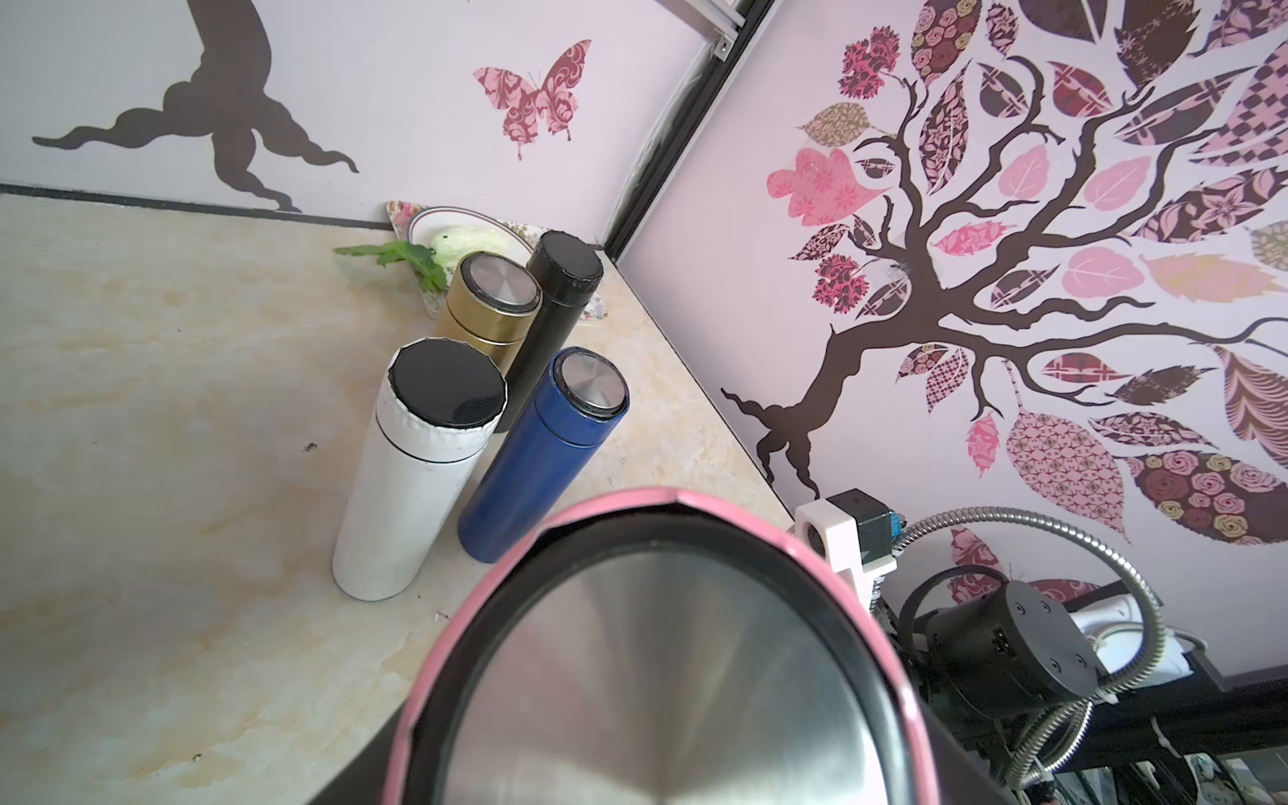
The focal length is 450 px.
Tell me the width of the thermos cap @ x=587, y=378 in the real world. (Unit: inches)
Maybe 2.2 in.
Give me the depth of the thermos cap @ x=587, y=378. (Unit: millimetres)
Close to 315 mm.
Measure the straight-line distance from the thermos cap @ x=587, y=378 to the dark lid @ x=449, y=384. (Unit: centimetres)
Looks like 9.6 cm.
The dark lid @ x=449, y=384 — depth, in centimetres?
About 24.5 cm from the camera.
